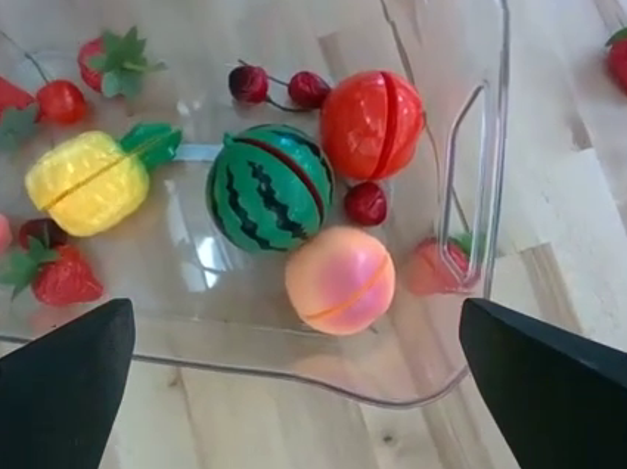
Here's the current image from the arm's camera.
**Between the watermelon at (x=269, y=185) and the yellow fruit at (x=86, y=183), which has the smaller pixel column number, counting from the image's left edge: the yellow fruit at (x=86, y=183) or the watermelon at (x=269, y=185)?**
the yellow fruit

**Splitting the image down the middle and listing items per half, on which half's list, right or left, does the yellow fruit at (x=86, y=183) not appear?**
right

